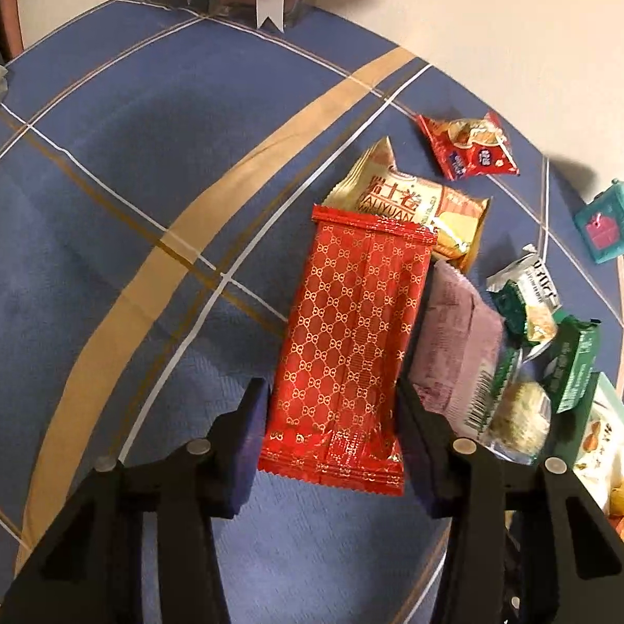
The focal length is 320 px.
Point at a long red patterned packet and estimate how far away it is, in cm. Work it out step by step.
Position in the image: (330, 432)
Endpoints: (285, 338), (402, 359)
Span in the image = √((402 − 285)² + (359 − 338)²) = 119 px
Real span ≈ 4.4 cm
Depth = focal length × real span ÷ span in the image = 320 × 4.4 ÷ 119 = 11.8 cm
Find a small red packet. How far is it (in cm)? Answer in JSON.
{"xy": [469, 147], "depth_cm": 21.9}
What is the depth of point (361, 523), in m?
0.15
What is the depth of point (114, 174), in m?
0.16
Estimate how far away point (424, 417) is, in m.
0.09
